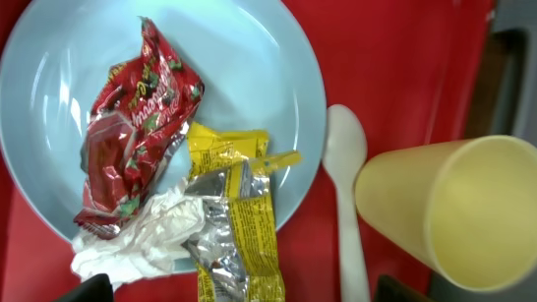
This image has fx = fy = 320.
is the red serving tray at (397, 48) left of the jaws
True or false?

false

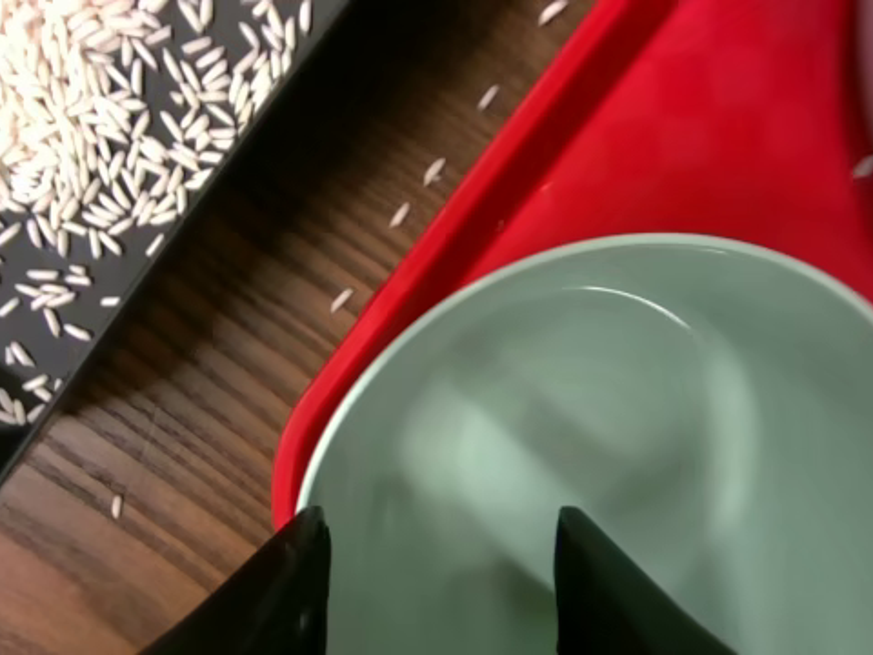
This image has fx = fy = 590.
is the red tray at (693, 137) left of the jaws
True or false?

false

